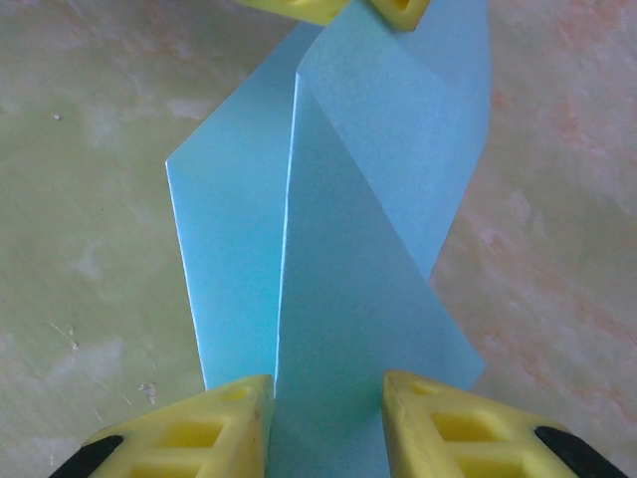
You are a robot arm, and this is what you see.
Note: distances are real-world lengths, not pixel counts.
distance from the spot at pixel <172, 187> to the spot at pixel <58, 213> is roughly 3.2 centimetres
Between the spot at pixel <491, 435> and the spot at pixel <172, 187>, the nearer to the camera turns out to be the spot at pixel <491, 435>.
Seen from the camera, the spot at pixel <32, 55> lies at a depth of 12.1 centimetres.
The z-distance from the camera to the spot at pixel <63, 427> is 9.7 centimetres.
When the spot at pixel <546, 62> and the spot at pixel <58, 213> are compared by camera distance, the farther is the spot at pixel <546, 62>.
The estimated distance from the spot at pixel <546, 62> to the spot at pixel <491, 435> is 22.6 centimetres.
